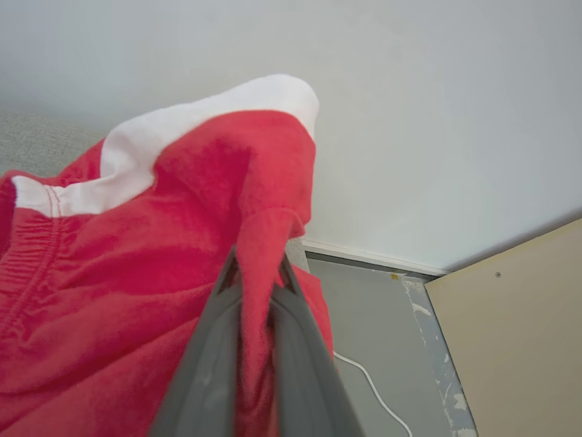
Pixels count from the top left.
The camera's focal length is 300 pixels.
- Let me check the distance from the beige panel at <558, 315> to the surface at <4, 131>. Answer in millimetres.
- 889 mm
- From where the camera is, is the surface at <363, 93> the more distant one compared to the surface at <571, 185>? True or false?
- false
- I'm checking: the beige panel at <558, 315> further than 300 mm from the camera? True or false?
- true
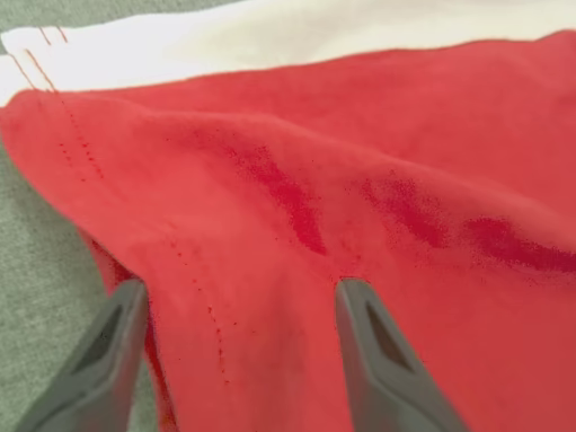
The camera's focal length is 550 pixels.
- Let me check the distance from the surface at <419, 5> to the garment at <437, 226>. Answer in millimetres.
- 89 mm
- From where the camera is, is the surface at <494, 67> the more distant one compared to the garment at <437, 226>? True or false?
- true
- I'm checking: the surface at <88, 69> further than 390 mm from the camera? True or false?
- false
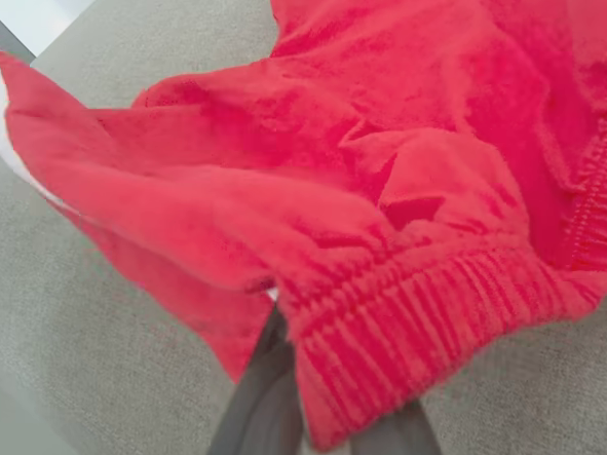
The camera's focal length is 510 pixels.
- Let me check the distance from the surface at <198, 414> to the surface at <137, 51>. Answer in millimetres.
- 351 mm
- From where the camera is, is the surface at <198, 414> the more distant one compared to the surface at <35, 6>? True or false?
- false
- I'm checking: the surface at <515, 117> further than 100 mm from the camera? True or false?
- true
